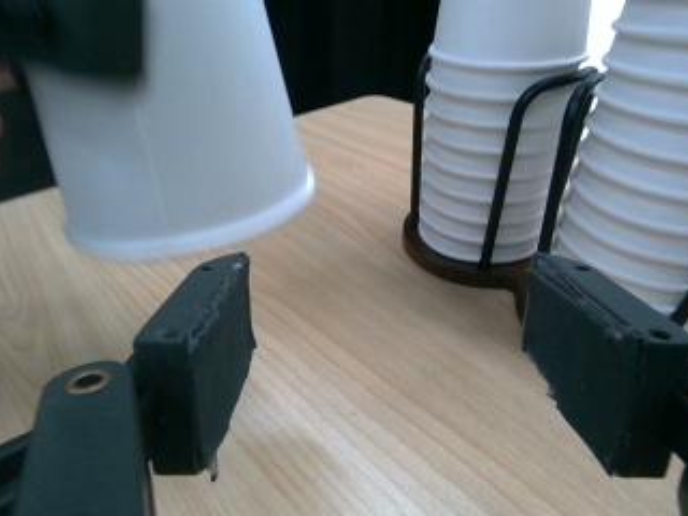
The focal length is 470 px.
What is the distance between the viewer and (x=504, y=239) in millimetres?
284

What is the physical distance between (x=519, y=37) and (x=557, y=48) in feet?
0.069

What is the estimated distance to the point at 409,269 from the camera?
316mm

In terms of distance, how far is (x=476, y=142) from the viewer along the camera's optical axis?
0.256m

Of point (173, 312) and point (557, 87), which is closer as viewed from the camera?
point (173, 312)

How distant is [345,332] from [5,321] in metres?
0.209

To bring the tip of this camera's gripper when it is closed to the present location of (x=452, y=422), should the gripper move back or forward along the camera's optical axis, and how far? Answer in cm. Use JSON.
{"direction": "forward", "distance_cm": 10.6}

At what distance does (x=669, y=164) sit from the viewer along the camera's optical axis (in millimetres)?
182

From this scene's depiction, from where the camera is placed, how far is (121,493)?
0.049 metres

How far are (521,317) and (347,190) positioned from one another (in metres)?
0.202

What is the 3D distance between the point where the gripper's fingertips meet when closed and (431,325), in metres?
0.167

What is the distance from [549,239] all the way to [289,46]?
4.039 feet

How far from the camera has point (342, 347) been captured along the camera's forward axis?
0.259 m

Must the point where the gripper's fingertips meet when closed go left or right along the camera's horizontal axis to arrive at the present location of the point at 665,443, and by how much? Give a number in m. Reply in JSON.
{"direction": "right", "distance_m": 0.040}

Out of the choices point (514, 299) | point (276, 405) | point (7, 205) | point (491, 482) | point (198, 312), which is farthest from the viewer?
point (7, 205)

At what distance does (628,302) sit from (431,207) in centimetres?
22.3

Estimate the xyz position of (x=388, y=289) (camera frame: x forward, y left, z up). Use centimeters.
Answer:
(29.9, -2.8, -2.0)

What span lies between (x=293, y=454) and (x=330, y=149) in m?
0.350

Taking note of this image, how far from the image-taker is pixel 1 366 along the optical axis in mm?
255

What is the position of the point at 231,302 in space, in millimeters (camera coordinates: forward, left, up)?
(89, 21, -8)

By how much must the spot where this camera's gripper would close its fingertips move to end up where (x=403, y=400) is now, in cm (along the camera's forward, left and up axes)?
(11.6, -2.0, -6.2)

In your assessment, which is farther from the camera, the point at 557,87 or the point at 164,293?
the point at 164,293

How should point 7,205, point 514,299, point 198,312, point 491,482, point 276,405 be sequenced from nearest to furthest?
point 198,312 < point 491,482 < point 276,405 < point 514,299 < point 7,205

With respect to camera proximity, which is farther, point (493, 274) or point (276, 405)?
point (493, 274)

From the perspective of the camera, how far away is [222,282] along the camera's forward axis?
0.290 ft

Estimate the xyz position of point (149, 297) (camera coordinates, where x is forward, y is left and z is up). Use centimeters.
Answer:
(29.9, 12.5, -2.6)

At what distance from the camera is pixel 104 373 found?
68mm
